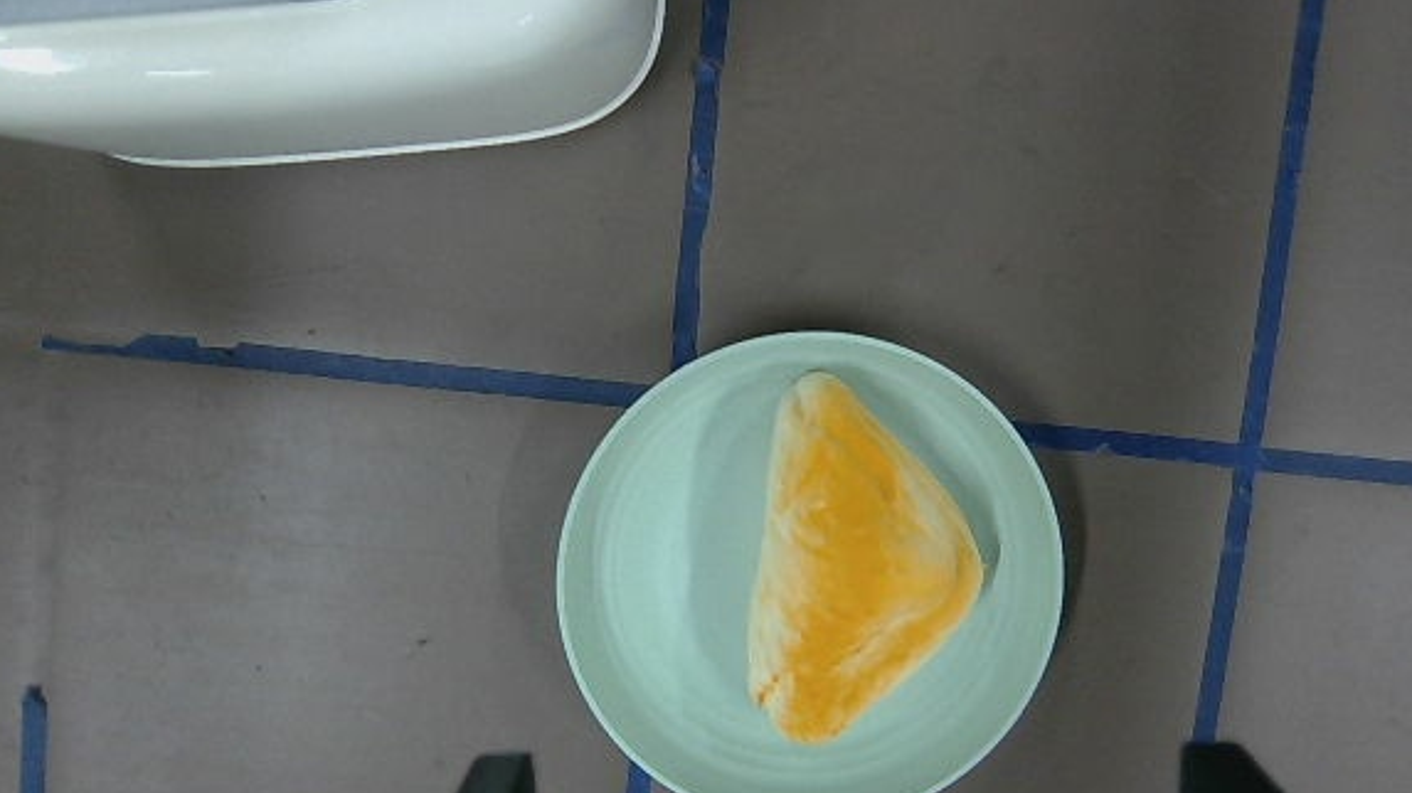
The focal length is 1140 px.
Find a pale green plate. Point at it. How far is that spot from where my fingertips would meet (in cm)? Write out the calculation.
Where the fingertips would meet: pixel (853, 787), depth ≈ 16.0 cm
Pale green plate: pixel (659, 545), depth ≈ 46.0 cm
Ahead = object depth − fingertip depth = 46.0 − 16.0 = 30.0 cm
Right of the fingertips ≈ -5.8 cm
Down from the fingertips ≈ 1.5 cm
Distance = √(ahead² + right² + down²) = √(30.0² + (-5.8)² + 1.5²) = 30.6 cm
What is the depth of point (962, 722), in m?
0.468
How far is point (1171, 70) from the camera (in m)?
0.457
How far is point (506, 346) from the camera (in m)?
0.454
